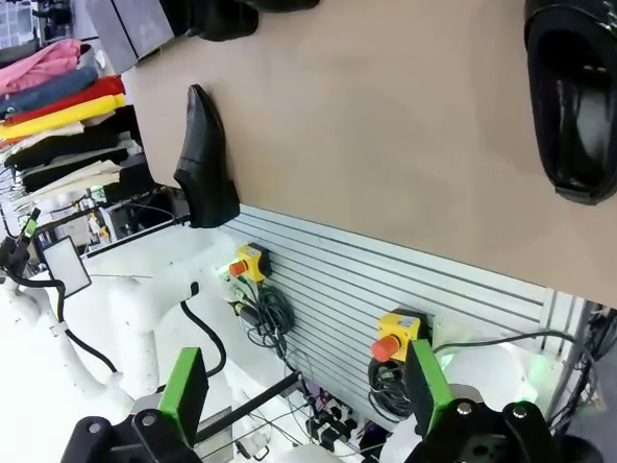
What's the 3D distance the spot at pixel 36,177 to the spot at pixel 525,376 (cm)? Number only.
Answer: 220.5
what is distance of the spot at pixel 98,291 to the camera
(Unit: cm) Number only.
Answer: 118.8
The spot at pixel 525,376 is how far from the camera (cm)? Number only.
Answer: 49.2
